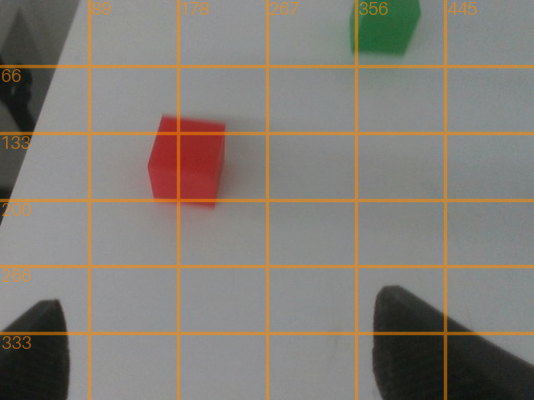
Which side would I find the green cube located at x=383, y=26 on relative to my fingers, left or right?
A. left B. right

B

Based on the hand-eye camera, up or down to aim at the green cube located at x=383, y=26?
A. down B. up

B

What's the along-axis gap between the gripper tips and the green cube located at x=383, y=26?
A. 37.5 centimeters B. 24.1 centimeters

A

